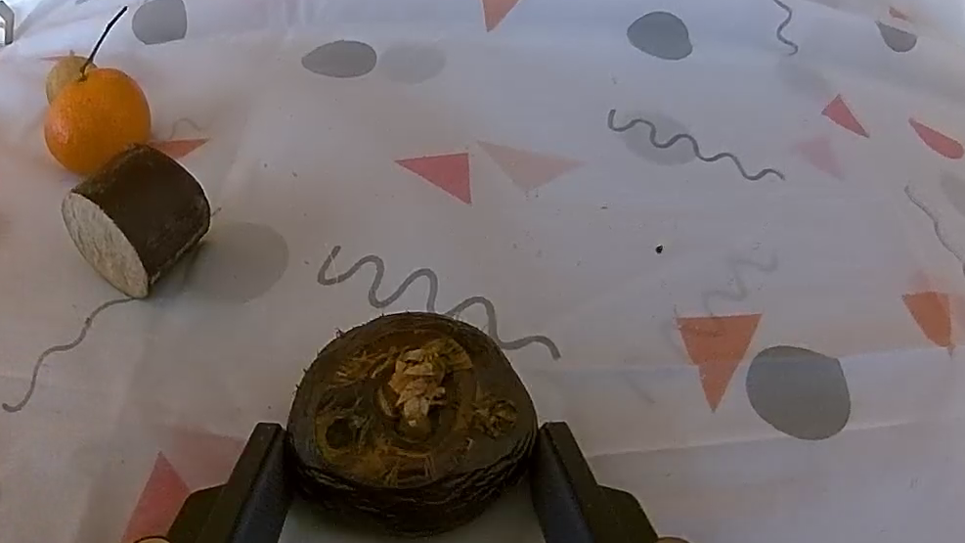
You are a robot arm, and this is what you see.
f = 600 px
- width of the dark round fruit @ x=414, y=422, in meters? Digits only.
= 0.045
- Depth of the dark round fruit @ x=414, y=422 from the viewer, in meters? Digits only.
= 0.103
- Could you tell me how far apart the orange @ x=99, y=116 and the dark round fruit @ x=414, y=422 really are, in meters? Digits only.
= 0.153
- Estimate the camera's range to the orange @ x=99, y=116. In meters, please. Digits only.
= 0.179
